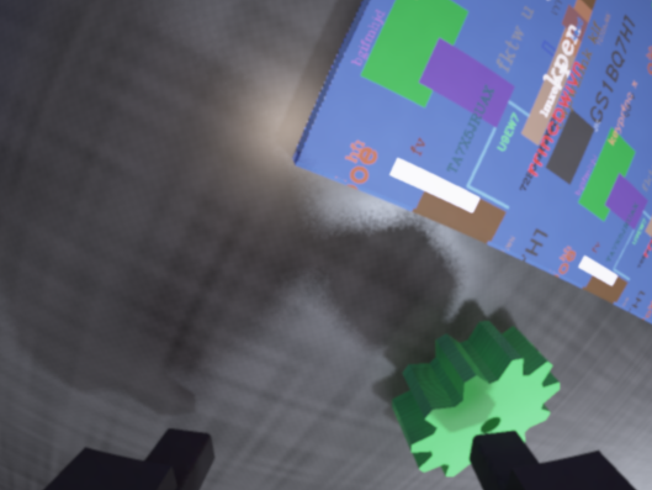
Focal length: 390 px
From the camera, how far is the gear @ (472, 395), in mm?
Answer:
Looking through the camera, the gear @ (472, 395) is about 91 mm away.
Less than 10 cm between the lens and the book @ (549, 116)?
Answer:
yes
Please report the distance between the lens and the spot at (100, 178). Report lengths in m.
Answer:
The estimated depth of the spot at (100, 178) from the camera is 0.074 m.
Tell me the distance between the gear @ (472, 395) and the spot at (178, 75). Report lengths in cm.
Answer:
From the gear @ (472, 395) to the spot at (178, 75) it is 10.3 cm.
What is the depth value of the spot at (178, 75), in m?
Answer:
From the viewpoint of this photo, the spot at (178, 75) is 0.070 m away.
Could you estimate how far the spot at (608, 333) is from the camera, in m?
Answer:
The estimated depth of the spot at (608, 333) from the camera is 0.124 m.
